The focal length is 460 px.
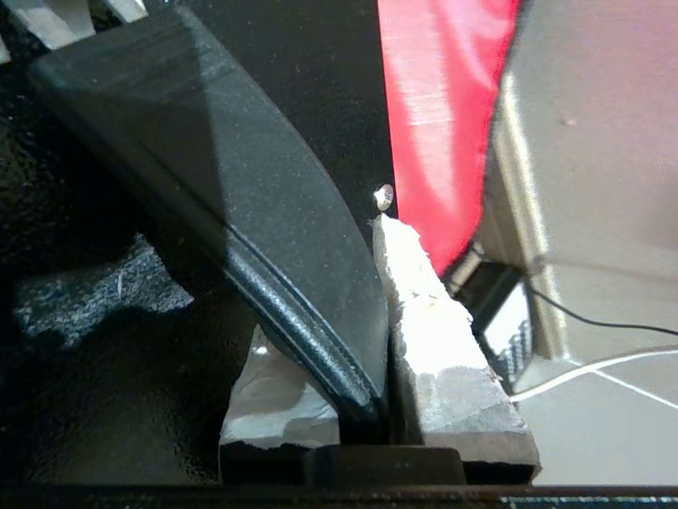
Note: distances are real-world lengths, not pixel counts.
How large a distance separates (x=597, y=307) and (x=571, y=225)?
0.124m

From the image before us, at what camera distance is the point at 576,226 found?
43.1cm

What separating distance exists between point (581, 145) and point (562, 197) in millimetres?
64

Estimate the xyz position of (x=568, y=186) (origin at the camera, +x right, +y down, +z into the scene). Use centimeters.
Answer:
(19.7, -5.8, 40.2)

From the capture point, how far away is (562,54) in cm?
31.9

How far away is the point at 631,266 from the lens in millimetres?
427

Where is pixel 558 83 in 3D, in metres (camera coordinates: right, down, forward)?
(0.158, -0.122, 0.336)

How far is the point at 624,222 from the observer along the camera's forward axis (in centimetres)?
39.4

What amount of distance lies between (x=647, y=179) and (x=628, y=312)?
0.184m

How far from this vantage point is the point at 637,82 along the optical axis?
30.3cm

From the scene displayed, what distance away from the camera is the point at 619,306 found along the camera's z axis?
479mm

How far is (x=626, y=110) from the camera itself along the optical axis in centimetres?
32.1

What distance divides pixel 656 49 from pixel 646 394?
1.502 ft

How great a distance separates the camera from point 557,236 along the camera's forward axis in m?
0.458

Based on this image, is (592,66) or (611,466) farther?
(611,466)

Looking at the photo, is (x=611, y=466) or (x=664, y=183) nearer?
(x=664, y=183)
